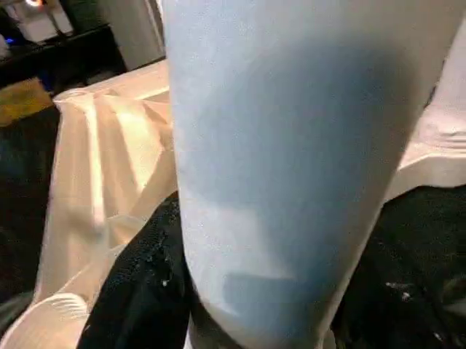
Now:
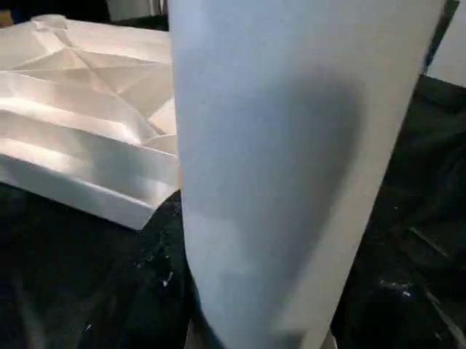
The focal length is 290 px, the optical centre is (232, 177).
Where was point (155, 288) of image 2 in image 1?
on the gripper
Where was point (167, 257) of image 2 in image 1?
on the gripper
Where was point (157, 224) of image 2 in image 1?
on the gripper
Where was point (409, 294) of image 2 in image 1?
on the gripper
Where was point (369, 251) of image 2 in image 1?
on the gripper
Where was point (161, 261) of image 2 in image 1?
on the gripper
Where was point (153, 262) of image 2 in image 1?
on the gripper
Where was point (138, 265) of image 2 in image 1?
on the gripper
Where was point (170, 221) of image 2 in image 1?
on the gripper
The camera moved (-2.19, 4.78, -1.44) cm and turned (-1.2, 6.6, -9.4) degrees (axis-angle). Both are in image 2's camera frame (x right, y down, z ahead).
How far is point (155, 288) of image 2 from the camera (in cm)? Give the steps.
In image 1: it moves with the camera, so can't triangulate
Depth ≈ 6.0 cm
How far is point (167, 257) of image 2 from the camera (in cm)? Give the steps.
In image 1: it moves with the camera, so can't triangulate
Depth ≈ 6.5 cm
